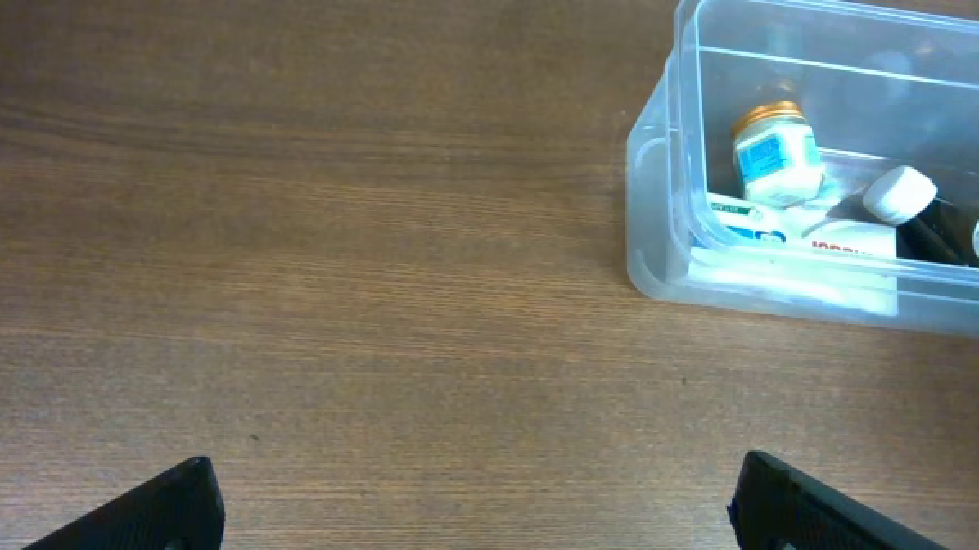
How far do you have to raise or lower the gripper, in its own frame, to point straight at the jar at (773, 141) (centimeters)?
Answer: 2.1 centimeters up
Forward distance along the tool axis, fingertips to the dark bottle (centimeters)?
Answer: Around 21.4 centimeters
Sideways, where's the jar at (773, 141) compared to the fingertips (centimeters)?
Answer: 15.9 centimeters right
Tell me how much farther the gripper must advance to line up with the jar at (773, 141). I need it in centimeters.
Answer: Around 22.7 centimeters
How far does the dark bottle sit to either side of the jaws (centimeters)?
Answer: 26.5 centimeters right
